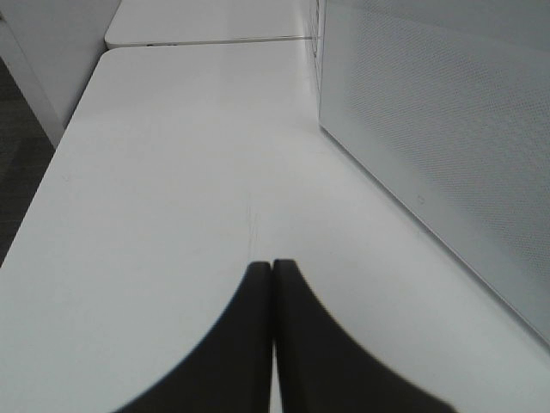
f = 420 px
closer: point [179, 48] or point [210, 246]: point [210, 246]
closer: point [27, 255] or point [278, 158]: point [27, 255]
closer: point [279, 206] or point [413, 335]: point [413, 335]
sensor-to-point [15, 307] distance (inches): 15.4
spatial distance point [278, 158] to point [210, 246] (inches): 5.6
